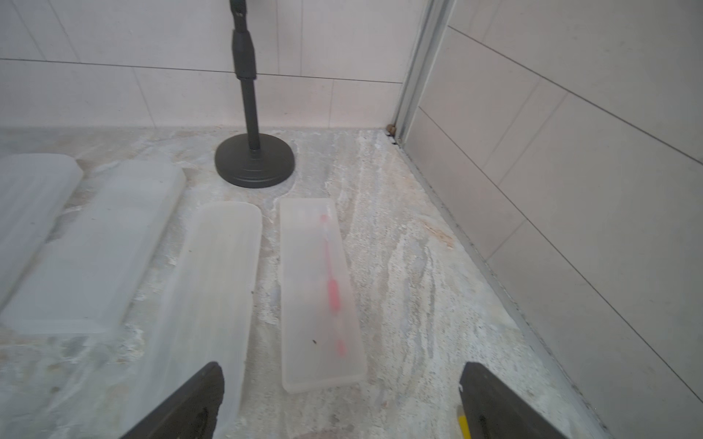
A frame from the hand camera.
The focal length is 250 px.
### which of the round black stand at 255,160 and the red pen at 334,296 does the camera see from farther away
The round black stand.

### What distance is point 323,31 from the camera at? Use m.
0.400 m.

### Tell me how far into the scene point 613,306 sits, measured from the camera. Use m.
0.228 m.

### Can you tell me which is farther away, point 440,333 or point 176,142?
Point 176,142.

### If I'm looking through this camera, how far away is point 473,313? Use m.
0.272 m.

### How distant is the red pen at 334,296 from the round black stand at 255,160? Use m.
0.226 m.

